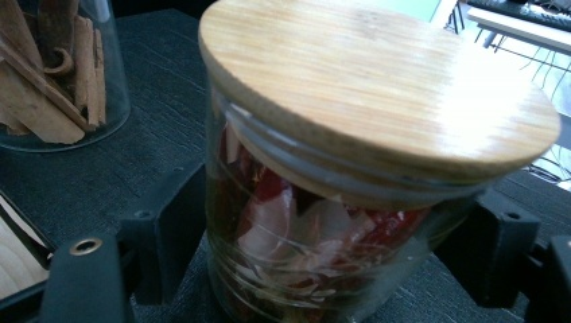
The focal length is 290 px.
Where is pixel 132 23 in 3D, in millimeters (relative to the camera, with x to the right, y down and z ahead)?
(-128, -117, 246)

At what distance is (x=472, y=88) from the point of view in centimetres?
4.6

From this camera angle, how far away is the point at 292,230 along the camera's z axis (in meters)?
0.052

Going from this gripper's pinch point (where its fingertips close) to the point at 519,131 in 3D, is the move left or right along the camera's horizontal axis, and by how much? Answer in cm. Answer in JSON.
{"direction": "right", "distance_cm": 2.3}

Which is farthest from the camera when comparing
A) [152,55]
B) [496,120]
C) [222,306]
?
[152,55]

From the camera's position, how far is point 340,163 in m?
0.039

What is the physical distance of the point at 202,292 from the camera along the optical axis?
0.087 meters

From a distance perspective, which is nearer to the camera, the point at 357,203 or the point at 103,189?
the point at 357,203

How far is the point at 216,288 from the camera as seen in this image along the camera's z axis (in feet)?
0.275

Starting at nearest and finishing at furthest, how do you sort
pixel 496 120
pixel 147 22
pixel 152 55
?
pixel 496 120, pixel 152 55, pixel 147 22

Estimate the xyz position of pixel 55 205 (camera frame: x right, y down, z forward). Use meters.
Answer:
(-0.090, 0.017, 0.115)

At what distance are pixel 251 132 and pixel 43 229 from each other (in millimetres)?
110

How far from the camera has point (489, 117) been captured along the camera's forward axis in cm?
4.1

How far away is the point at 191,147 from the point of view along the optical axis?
0.151m

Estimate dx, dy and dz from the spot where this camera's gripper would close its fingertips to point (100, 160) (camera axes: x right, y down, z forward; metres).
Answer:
(-0.094, -0.009, 0.022)

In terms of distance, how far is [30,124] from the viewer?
0.125 meters

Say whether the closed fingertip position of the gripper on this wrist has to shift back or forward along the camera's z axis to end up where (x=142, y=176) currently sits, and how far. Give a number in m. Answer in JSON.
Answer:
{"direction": "forward", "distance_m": 0.020}

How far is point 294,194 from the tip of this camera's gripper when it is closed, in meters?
0.066

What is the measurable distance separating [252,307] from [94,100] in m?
0.123

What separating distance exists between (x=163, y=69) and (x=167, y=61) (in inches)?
0.50

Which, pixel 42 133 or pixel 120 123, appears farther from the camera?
pixel 120 123

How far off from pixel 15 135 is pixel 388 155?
0.159m

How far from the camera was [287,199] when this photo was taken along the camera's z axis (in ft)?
0.158

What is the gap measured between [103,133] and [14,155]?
0.035 m

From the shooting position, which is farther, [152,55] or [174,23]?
[174,23]

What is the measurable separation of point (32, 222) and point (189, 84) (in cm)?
11.8

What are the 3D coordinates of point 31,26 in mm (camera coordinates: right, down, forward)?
(-95, -51, 110)
